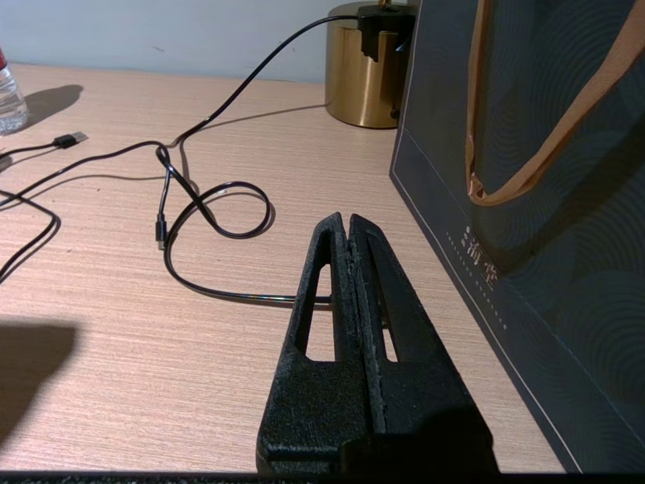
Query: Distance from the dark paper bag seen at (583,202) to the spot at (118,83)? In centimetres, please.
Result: About 56.0 cm apart.
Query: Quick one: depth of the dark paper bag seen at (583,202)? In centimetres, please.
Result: 19.5 cm or so.
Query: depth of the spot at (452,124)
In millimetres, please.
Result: Somewhere near 295 mm.
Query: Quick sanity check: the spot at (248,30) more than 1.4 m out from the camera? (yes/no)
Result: no
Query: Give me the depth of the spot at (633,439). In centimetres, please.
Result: Somewhere near 18.7 cm.
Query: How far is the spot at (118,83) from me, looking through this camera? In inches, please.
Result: I'd say 22.0 in.
